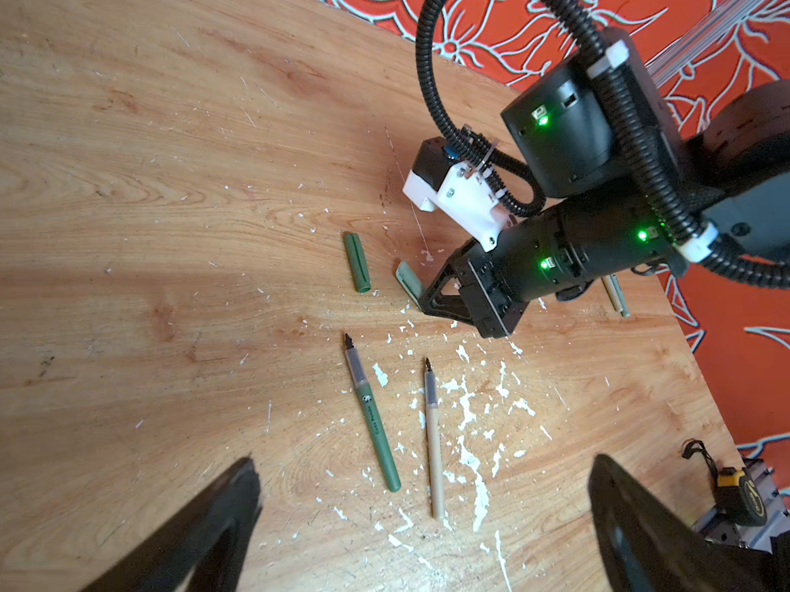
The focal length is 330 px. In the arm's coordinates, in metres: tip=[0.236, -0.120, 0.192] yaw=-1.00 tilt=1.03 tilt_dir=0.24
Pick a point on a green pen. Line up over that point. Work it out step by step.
Green pen: pixel (363, 387)
Where the gripper would land: (289, 474)
Error right in the image: about 0.048 m
Error up in the image: about 0.060 m
Image right, in the arm's axes = (cos(yaw), sin(yaw)) = (cos(-1.00), sin(-1.00)) = (0.540, -0.841)
Image up, in the arm's axes = (-sin(yaw), cos(yaw)) = (0.841, 0.540)
Move = error right * image right + error up * image up = 0.048 * (0.540, -0.841) + 0.060 * (0.841, 0.540) = (0.076, -0.008) m
Target = tip + move = (0.236, -0.120) + (0.076, -0.008) = (0.312, -0.128) m
Length of the move = sqrt(0.076^2 + (-0.008)^2) = 0.076 m
Already lined up (within 0.02 m)? 0.076 >= 0.02, so no
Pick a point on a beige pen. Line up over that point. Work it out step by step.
Beige pen: pixel (428, 375)
Where the gripper would land: (289, 474)
Error right in the image: about 0.112 m
Error up in the image: about 0.077 m
Image right, in the arm's axes = (cos(yaw), sin(yaw)) = (cos(-1.00), sin(-1.00)) = (0.540, -0.841)
Image up, in the arm's axes = (-sin(yaw), cos(yaw)) = (0.841, 0.540)
Move = error right * image right + error up * image up = 0.112 * (0.540, -0.841) + 0.077 * (0.841, 0.540) = (0.125, -0.053) m
Target = tip + move = (0.236, -0.120) + (0.125, -0.053) = (0.361, -0.173) m
Length of the move = sqrt(0.125^2 + (-0.053)^2) = 0.136 m
Already lined up (within 0.02 m)? 0.136 >= 0.02, so no
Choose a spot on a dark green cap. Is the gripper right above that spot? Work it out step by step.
Dark green cap: pixel (353, 243)
Where the gripper would land: (289, 474)
Error right in the image: about 0.026 m
Error up in the image: about 0.184 m
Image right, in the arm's axes = (cos(yaw), sin(yaw)) = (cos(-1.00), sin(-1.00)) = (0.540, -0.841)
Image up, in the arm's axes = (-sin(yaw), cos(yaw)) = (0.841, 0.540)
Move = error right * image right + error up * image up = 0.026 * (0.540, -0.841) + 0.184 * (0.841, 0.540) = (0.169, 0.077) m
Target = tip + move = (0.236, -0.120) + (0.169, 0.077) = (0.405, -0.043) m
Length of the move = sqrt(0.169^2 + 0.077^2) = 0.186 m
Lined up (within 0.02 m)? 0.186 >= 0.02, so no
